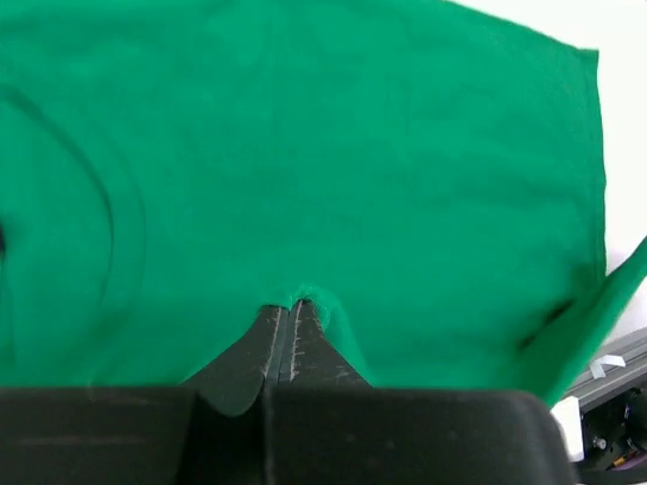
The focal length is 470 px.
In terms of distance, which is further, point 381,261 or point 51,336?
point 381,261

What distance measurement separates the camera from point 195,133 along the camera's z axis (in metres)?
0.28

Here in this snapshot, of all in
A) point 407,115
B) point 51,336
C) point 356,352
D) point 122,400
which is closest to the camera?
point 122,400

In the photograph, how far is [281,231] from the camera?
1.011 feet

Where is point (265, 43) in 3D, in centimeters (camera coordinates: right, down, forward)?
(-3.8, -13.2, 30.9)

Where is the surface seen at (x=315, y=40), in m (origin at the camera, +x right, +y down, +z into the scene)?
(-0.006, -0.142, 0.331)

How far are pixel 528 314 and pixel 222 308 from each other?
0.30 metres

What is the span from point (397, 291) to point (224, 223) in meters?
0.14

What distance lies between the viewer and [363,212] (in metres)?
0.35

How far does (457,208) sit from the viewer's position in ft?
1.31

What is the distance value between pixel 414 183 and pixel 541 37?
25.7 cm

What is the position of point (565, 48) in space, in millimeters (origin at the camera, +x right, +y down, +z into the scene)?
(263, -211, 516)

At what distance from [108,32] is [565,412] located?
0.53 m

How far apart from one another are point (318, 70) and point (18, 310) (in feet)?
0.79

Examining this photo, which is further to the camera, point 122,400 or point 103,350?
point 103,350

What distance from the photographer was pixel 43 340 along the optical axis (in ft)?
0.75

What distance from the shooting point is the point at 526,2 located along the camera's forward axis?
1.603 ft

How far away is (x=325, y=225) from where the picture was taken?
12.91 inches

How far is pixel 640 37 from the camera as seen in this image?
2.023ft

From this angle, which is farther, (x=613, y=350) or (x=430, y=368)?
(x=613, y=350)

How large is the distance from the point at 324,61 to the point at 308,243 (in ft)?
0.43

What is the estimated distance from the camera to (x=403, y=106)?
0.37 m

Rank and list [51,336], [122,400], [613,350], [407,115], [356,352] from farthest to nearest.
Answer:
[613,350] > [407,115] > [356,352] > [51,336] > [122,400]
